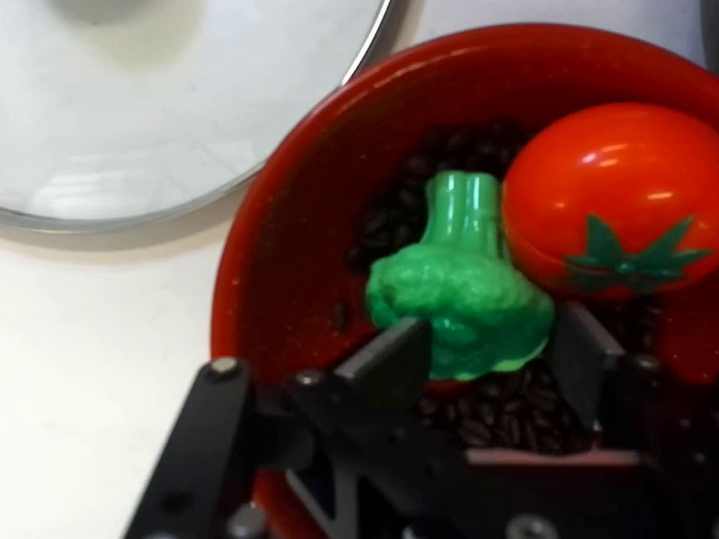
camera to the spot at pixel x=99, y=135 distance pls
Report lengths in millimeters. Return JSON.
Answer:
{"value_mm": 210}
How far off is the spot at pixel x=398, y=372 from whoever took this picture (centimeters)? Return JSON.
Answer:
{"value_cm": 12}
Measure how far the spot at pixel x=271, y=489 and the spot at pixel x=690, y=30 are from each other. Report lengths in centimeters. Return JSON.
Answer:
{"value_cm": 20}
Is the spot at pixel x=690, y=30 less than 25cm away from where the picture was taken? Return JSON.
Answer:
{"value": true}
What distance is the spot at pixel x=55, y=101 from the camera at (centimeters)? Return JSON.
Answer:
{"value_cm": 21}
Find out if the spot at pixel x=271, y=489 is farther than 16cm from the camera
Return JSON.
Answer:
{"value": false}
